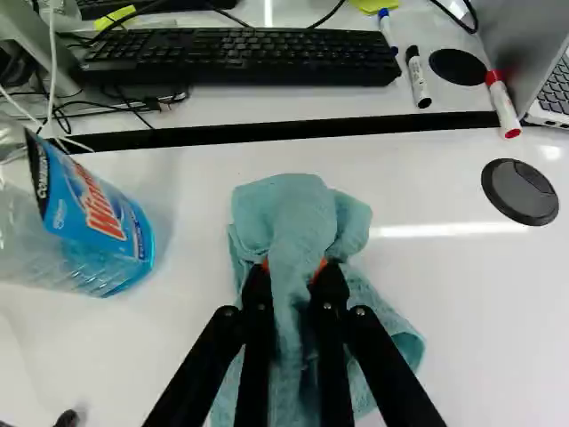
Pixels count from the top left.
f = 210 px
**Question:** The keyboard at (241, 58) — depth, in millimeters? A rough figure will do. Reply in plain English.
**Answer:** That's 286 mm.

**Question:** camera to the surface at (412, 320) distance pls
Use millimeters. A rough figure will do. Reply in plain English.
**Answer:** Roughly 191 mm from the viewpoint.

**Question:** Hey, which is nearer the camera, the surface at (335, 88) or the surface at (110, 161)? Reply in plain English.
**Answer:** The surface at (110, 161) is nearer.

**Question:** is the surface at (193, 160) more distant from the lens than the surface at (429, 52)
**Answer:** No

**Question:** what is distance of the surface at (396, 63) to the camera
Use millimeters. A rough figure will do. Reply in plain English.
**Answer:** The depth is 291 mm.

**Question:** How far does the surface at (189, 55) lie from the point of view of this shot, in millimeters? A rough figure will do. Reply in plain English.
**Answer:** Its depth is about 285 mm.

